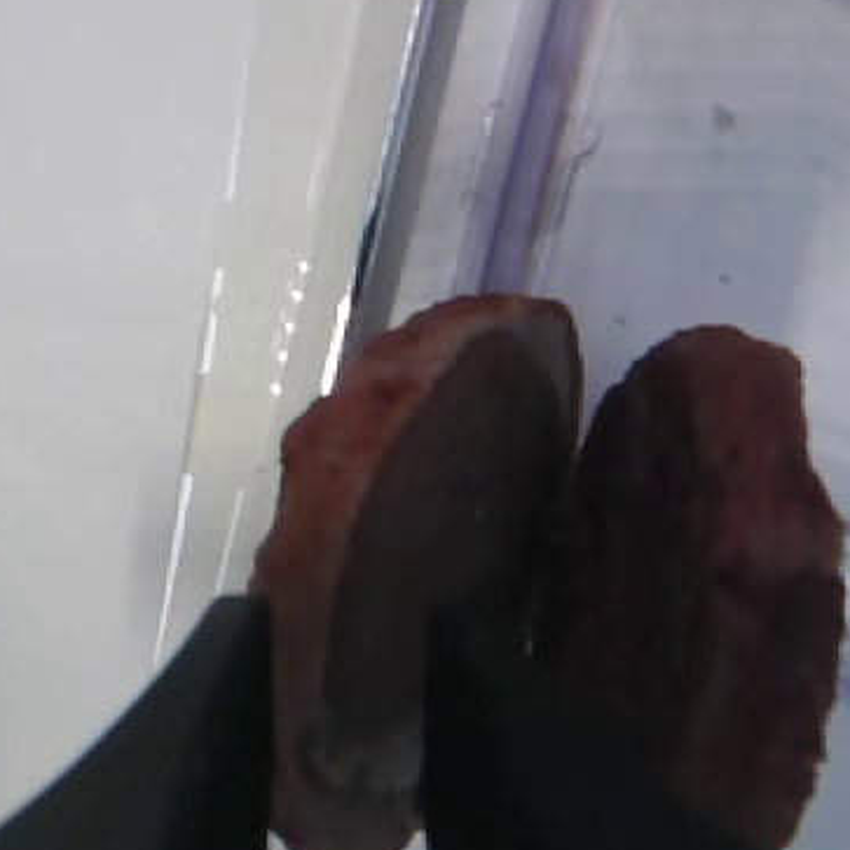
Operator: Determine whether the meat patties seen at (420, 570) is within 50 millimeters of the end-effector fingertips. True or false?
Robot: true
